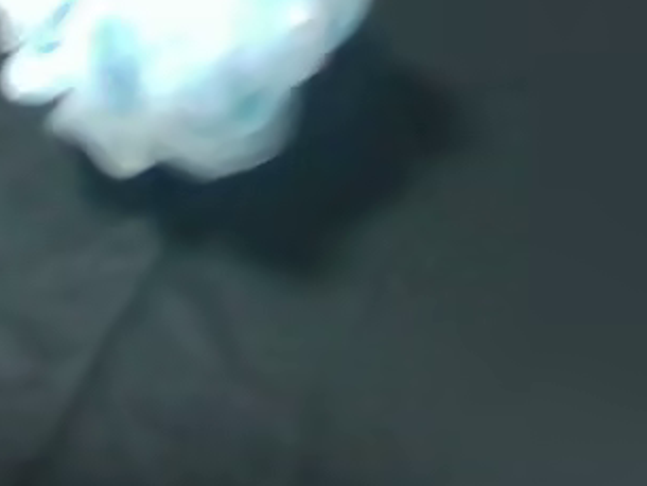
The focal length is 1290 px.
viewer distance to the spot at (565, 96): 0.56 m
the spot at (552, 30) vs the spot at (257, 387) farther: the spot at (552, 30)
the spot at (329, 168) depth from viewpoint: 0.53 m
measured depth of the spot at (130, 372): 0.47 m
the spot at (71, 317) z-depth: 0.49 m
